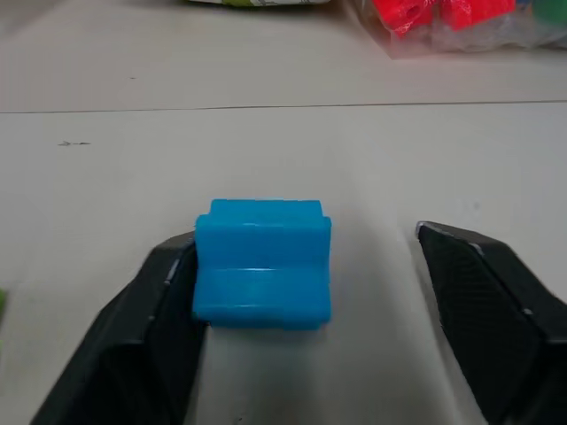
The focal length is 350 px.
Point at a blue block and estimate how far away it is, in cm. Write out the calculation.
Pixel: (263, 262)
Edges: (197, 263), (328, 265)
Size in pixels = √((328 - 197)² + (265 - 263)²) = 131 px
Physical size ≈ 3.2 cm
Depth = focal length · physical size / size in pixels = 350 · 3.2 / 131 = 8.5 cm
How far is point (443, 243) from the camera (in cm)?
8.4
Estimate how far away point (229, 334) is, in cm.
8.7
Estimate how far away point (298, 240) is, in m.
0.08
